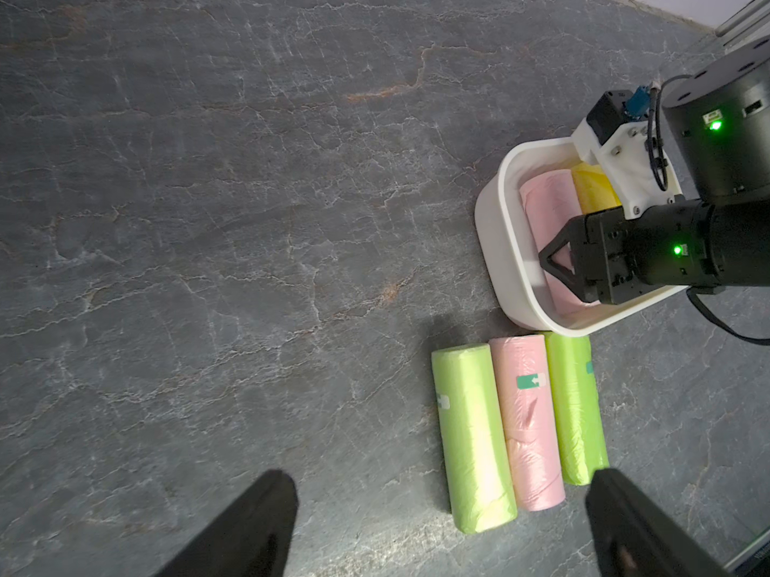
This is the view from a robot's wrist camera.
find the forward offset of the white storage box located at (x=504, y=232) from the fingertips along the gripper's axis
Answer: 22.7 centimeters
How far is the pink roll located at (x=519, y=353) displaced sideways from the gripper fingers?
Answer: 7.1 centimeters to the right
How far ahead of the fingertips is the pink roll located at (x=519, y=353), measured along the gripper's pointing direction?
Answer: 18.5 centimeters
